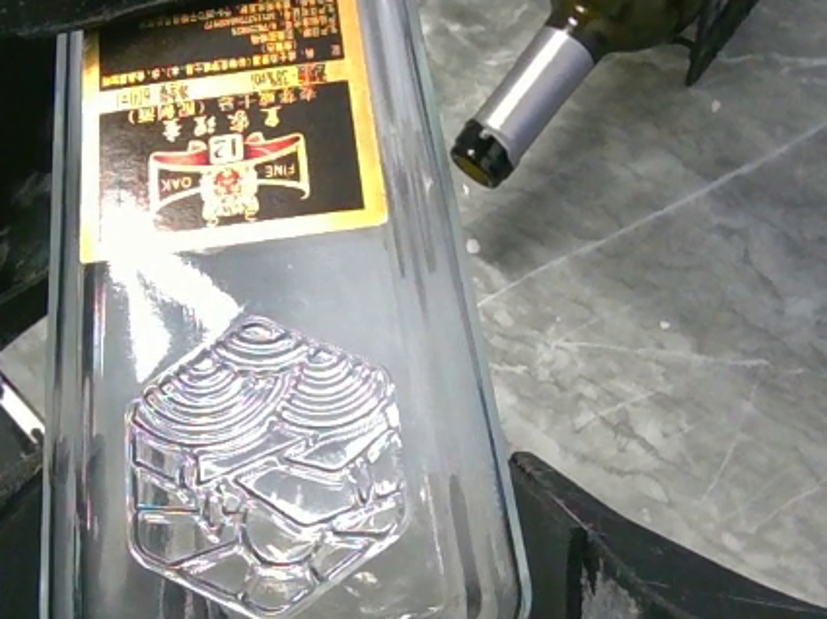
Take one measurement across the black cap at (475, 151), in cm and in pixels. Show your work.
Actual size ≈ 2.7 cm
Endpoints: (459, 137), (506, 178)
Apparent size = √((506 - 459)² + (178 - 137)²) = 62 px
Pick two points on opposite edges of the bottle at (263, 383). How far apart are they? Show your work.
Actual size ≈ 6.2 cm
Endpoints: (52, 423), (480, 343)
Apparent size = √((480 - 52)² + (423 - 343)²) = 435 px
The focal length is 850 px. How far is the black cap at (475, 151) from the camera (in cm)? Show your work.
Distance = focal length × actual size / apparent size = 850 × 2.7 / 62 = 37.0 cm
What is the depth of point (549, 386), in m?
0.401
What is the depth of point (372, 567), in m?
0.110
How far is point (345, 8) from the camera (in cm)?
13.7
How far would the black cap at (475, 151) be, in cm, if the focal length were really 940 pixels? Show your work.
Distance = focal length × actual size / apparent size = 940 × 2.7 / 62 = 40.9 cm
